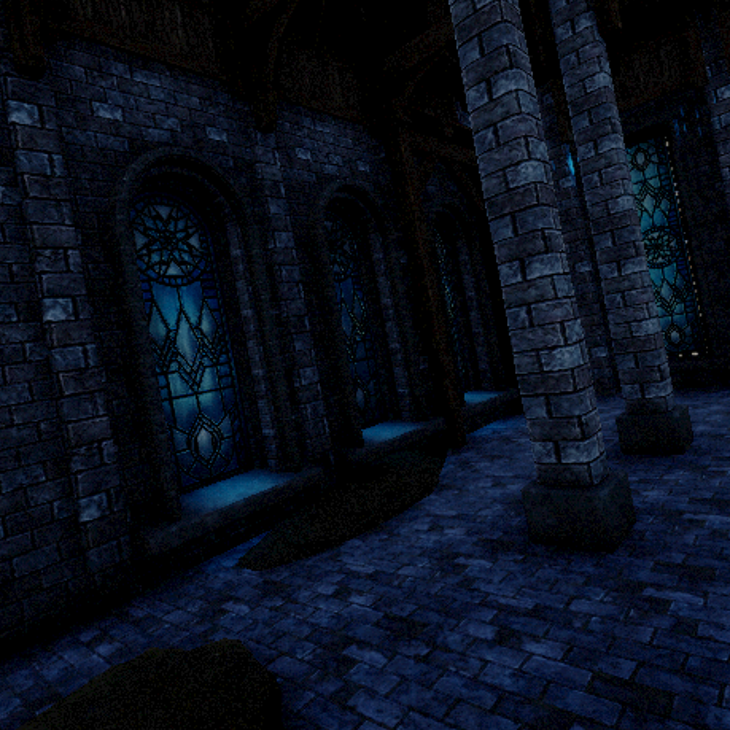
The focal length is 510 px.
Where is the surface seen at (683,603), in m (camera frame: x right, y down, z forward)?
(2.07, 1.56, 3.56)

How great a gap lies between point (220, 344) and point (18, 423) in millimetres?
2633

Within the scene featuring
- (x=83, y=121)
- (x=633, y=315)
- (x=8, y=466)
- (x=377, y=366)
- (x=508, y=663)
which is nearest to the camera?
(x=508, y=663)

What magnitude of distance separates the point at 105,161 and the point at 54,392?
2.56m

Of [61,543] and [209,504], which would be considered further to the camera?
[209,504]

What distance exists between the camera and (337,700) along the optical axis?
309 centimetres

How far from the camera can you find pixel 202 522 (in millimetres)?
5307

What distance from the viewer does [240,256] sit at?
21.2 ft

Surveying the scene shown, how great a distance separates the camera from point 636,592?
148 inches

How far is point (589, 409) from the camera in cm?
460

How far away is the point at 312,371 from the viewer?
719 centimetres

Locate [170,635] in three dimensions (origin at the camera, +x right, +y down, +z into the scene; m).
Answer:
(-1.61, 2.22, 4.16)

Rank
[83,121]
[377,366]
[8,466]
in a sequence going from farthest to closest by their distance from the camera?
[377,366] → [83,121] → [8,466]

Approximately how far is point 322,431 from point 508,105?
460 centimetres

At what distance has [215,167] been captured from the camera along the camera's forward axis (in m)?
6.05

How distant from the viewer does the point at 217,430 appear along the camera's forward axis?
6.44 meters

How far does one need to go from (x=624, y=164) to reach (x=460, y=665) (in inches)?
251

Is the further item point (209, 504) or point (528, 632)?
point (209, 504)

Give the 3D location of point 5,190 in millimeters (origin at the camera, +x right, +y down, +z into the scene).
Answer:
(-3407, -1657, 4535)

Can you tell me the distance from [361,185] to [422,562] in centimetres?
587

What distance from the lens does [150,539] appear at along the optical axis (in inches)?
192

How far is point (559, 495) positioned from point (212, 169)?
5215 mm

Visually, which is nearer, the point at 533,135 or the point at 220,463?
the point at 533,135
